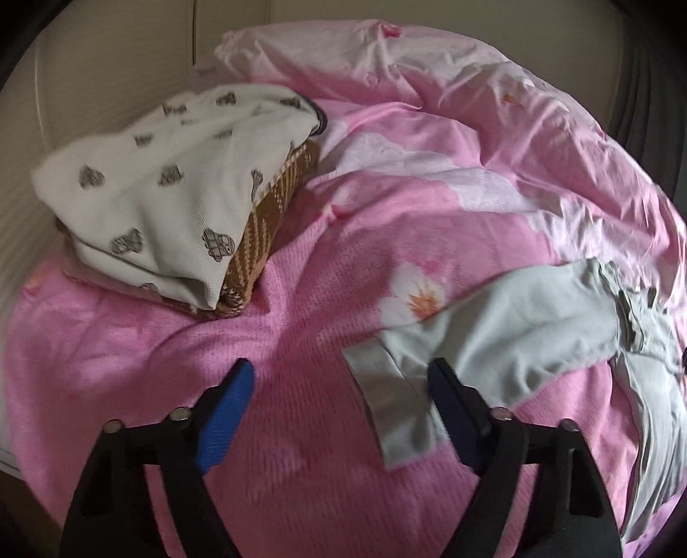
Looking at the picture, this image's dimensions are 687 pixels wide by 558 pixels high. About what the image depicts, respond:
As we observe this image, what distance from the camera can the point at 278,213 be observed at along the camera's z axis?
0.203 m

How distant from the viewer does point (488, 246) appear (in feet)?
0.612

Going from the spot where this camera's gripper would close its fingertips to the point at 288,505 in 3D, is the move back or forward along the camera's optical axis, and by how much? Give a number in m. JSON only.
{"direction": "back", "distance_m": 0.038}

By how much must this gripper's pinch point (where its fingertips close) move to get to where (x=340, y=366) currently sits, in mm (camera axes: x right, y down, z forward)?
(0, 9, 19)

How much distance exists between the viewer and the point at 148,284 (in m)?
0.116

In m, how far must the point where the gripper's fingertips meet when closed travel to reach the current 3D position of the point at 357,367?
0.014

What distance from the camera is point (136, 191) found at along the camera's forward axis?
11.7 cm

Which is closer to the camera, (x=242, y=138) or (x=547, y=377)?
(x=547, y=377)

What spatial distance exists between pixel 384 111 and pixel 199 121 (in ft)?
0.965

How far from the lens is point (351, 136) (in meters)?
0.302

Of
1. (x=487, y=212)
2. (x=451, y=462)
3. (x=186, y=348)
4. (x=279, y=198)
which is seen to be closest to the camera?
(x=451, y=462)

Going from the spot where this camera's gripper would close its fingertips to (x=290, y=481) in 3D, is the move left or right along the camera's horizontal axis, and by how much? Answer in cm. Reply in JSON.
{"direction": "left", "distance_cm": 2.4}

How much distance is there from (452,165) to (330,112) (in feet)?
0.616

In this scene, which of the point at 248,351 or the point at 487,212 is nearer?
the point at 248,351

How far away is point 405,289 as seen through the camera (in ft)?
0.555

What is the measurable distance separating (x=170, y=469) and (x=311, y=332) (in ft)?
0.425

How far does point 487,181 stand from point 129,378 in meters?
0.418

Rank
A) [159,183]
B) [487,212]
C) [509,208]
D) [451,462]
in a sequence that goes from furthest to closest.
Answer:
[509,208], [487,212], [159,183], [451,462]

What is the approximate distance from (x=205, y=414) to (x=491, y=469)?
8.6 cm

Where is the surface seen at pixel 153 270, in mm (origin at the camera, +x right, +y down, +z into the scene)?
(-100, -11, 115)

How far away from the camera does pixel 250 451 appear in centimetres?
11.5

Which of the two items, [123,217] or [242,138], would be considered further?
[242,138]

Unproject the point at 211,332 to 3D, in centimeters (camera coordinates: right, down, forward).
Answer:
(-8.7, 2.7, 16.2)

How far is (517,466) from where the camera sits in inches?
1.83

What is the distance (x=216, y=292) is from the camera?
11.9 cm

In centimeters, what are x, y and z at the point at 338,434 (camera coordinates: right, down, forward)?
(-0.1, 7.3, 12.0)

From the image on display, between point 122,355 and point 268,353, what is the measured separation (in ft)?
0.384
